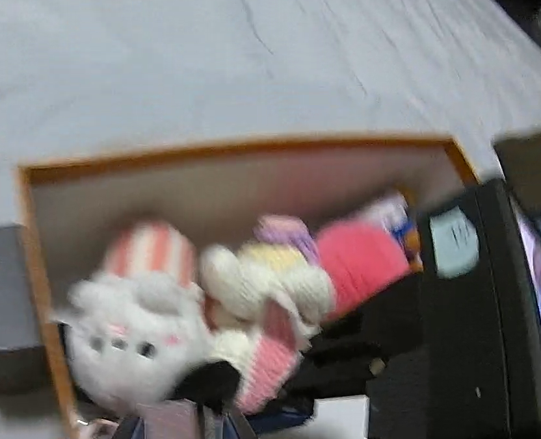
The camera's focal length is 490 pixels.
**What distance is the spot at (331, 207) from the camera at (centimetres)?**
Approx. 36.6 centimetres.

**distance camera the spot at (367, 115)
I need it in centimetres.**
Approx. 54.0 centimetres.

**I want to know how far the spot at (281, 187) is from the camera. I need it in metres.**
Approx. 0.318 metres.

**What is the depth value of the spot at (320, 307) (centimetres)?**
Approx. 26.5 centimetres.

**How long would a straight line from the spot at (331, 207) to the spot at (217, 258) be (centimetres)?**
Approx. 11.3 centimetres.

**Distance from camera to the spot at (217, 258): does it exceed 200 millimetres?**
Yes.

